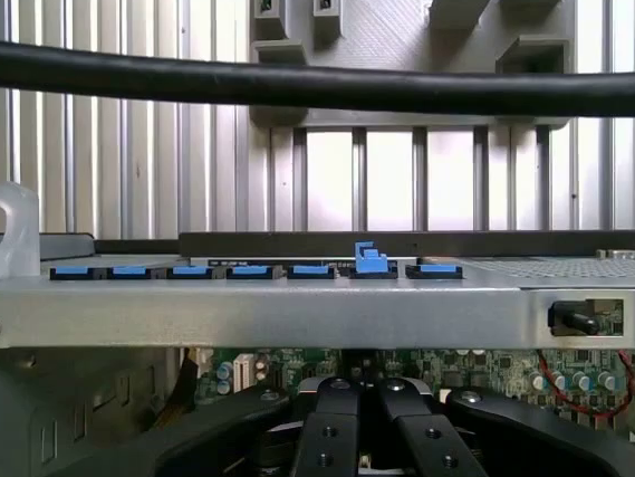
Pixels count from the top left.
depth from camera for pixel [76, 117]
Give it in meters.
Its depth is about 0.301 meters.
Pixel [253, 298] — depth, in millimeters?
About 119 millimeters.
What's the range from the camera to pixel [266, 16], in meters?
0.263 meters.
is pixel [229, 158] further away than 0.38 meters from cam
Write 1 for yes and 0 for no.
0
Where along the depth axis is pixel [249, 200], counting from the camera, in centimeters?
Roughly 29.3 centimeters.
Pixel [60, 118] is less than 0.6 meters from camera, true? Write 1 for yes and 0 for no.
1
